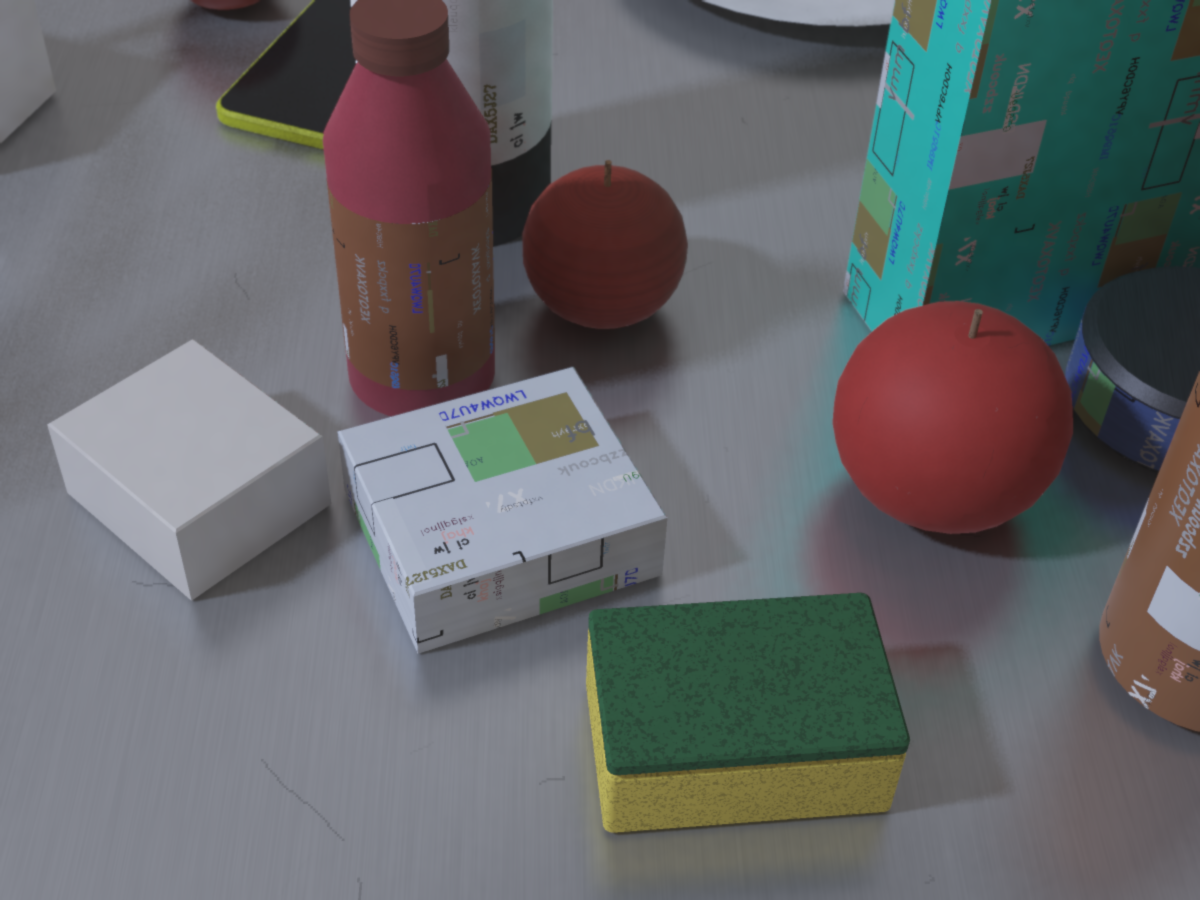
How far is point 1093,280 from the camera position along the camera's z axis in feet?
1.985

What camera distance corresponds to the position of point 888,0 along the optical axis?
2.559 feet

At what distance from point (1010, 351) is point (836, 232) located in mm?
169

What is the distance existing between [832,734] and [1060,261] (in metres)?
0.228

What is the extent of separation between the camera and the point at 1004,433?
1.656ft

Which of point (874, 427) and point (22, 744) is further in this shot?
point (874, 427)

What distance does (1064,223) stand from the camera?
1.893ft

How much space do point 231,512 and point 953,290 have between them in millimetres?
264

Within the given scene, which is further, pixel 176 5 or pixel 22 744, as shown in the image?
pixel 176 5

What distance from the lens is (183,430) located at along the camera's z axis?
20.85 inches

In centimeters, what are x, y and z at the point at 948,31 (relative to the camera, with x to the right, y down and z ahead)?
(11.2, -13.4, 52.2)

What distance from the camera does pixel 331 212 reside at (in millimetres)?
541

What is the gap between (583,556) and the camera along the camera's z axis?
0.512 m

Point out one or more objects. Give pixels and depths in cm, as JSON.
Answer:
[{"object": "sponge", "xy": [742, 712], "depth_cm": 45.6}, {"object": "bottle", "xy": [411, 214], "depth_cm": 51.9}]

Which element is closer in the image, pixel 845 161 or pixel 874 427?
pixel 874 427

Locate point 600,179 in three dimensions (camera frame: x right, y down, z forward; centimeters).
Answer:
(0.0, -9.9, 59.4)

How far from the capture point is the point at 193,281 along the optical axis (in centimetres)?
63.5
